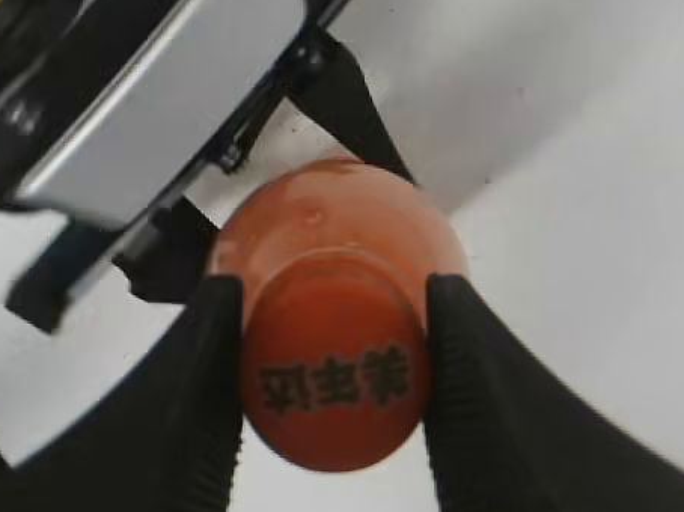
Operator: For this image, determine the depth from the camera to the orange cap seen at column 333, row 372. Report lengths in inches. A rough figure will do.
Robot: ~4 inches
